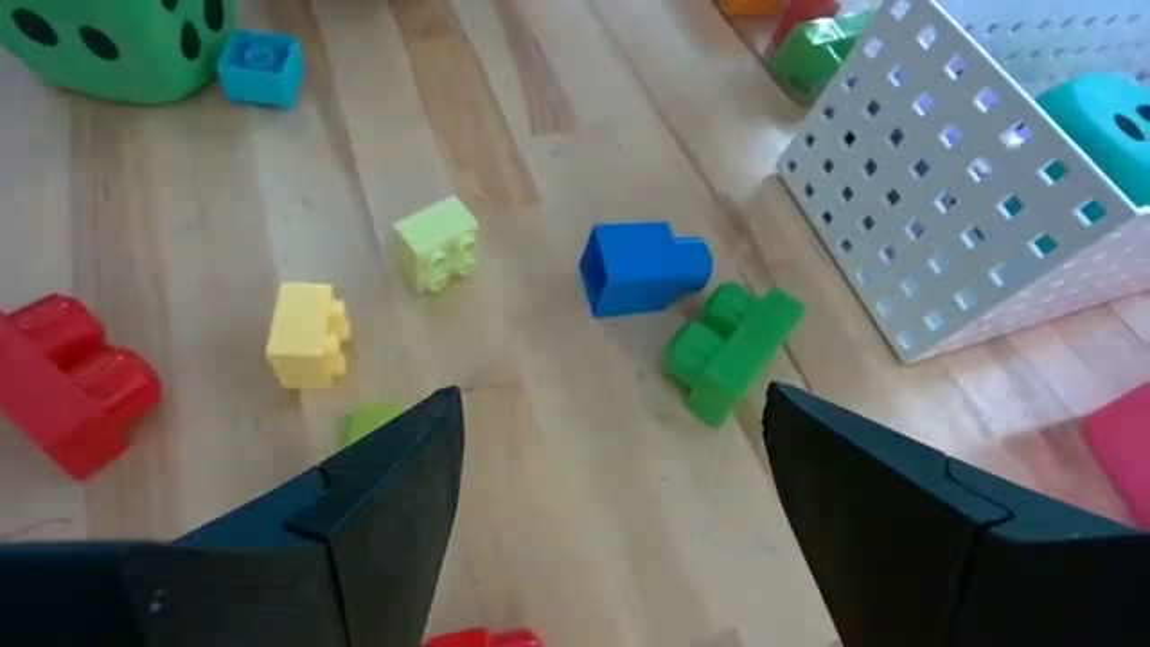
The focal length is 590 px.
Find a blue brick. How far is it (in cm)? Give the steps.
Pixel: (644, 268)
Edge pixels: (581, 272), (709, 259)
Span in pixels = sqrt((709 - 581)^2 + (272 - 259)^2) = 129 px
True span ≈ 6.2 cm
Depth = focal length * true span / span in pixels = 590 * 6.2 / 129 = 28.4 cm
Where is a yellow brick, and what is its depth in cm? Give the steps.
Pixel: (309, 333)
Edge pixels: (308, 284), (308, 387)
Span in pixels = 387 - 284 = 103 px
True span ≈ 4.1 cm
Depth = focal length * true span / span in pixels = 590 * 4.1 / 103 = 23.5 cm
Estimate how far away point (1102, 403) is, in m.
0.32
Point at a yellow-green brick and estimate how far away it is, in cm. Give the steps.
Pixel: (437, 232)
Edge pixels: (399, 266), (476, 227)
Span in pixels = sqrt((476 - 399)^2 + (266 - 227)^2) = 86 px
True span ≈ 3.9 cm
Depth = focal length * true span / span in pixels = 590 * 3.9 / 86 = 26.8 cm
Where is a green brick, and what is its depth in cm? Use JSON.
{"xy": [721, 351], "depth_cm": 24.9}
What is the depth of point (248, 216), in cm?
27.4
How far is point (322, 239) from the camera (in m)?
0.28
